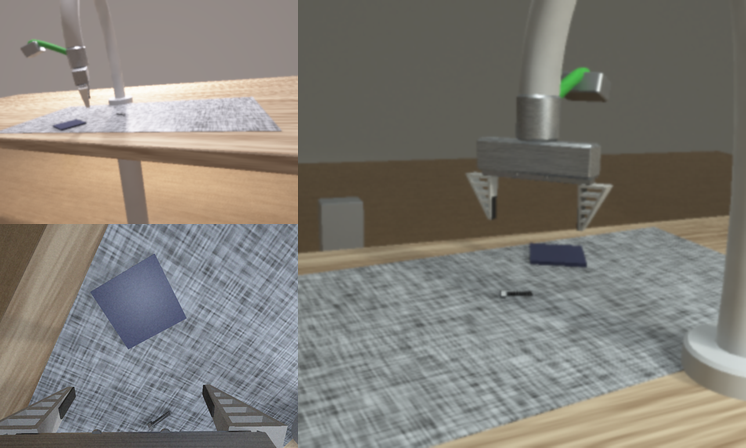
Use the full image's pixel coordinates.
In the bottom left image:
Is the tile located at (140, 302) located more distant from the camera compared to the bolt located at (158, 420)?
No.

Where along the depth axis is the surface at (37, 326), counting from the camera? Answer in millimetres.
182 millimetres.

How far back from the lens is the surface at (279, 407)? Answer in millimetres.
232 millimetres.

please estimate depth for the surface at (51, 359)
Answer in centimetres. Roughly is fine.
19 centimetres.

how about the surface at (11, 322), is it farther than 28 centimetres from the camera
No.

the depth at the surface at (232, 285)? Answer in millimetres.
176 millimetres.

